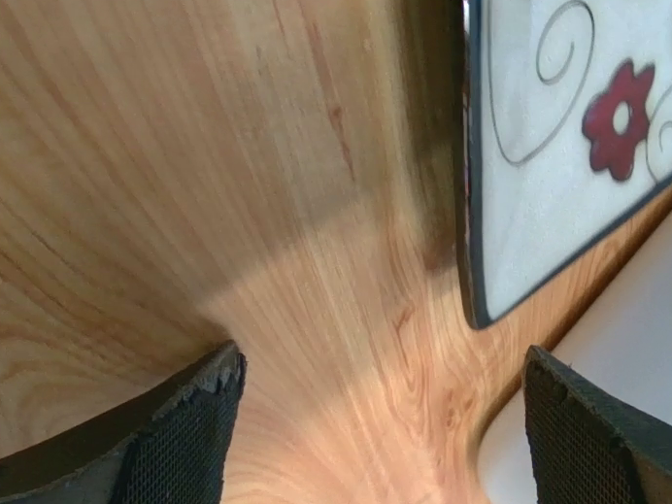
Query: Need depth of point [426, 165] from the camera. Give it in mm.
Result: 170 mm
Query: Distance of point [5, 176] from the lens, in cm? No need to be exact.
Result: 11 cm
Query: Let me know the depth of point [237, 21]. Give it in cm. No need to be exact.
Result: 12 cm
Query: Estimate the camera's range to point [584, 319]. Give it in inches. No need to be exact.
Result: 11 in
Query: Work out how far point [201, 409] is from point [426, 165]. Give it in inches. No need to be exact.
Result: 4 in
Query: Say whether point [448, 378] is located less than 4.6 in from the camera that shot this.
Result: No
